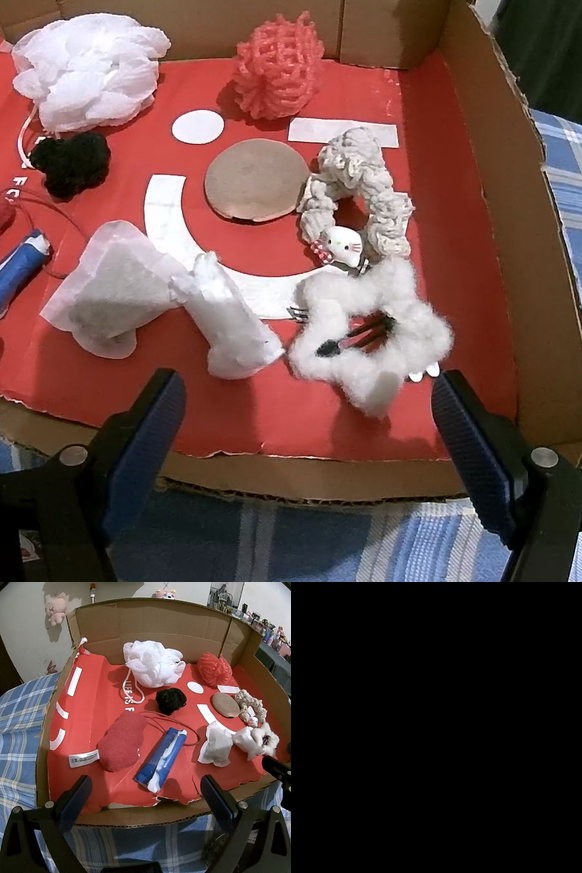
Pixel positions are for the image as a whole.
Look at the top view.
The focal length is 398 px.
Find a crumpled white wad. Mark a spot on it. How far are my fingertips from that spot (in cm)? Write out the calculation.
Where the fingertips would meet: at (309, 380), depth ≈ 12.9 cm
Crumpled white wad: at (231, 324), depth ≈ 14.2 cm
Ahead = object depth - fingertip depth = 14.2 - 12.9 = 1.3 cm
Right of the fingertips ≈ -2.8 cm
Down from the fingertips ≈ -1.7 cm
Total distance = √(ahead² + right² + down²) = √(1.3² + (-2.8)² + (-1.7)²) = 3.5 cm
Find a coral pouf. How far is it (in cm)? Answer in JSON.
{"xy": [277, 70], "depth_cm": 18.2}
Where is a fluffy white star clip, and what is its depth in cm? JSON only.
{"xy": [374, 350], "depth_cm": 15.6}
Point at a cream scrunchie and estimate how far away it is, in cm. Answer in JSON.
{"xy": [366, 190], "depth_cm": 16.0}
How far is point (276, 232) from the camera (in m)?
0.19
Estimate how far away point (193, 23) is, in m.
0.23
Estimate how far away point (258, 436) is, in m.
0.14
